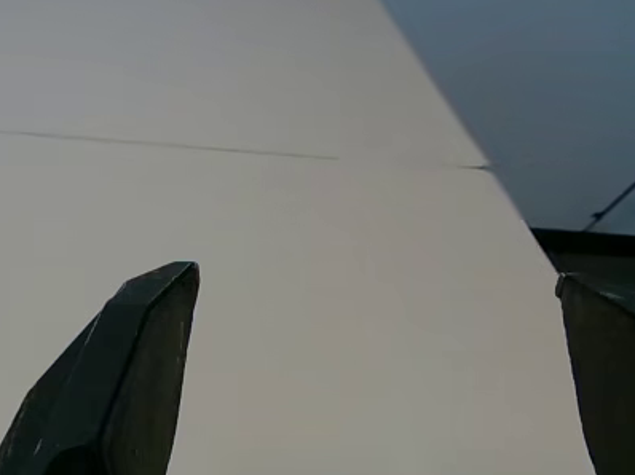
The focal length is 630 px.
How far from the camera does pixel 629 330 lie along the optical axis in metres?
0.096

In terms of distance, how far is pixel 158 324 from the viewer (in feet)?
0.314

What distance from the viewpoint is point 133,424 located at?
0.083 m

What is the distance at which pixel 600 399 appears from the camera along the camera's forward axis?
0.104 m

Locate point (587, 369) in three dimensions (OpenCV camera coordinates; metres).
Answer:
(0.048, 0.023, 0.110)

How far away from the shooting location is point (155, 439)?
9.3cm

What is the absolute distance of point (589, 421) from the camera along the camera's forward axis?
108 millimetres

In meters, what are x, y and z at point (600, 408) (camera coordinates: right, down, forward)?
(0.048, 0.029, 0.104)

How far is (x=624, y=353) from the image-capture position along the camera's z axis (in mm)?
97

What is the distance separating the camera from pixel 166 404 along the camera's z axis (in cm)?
9.9

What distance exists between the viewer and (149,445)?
0.090 m
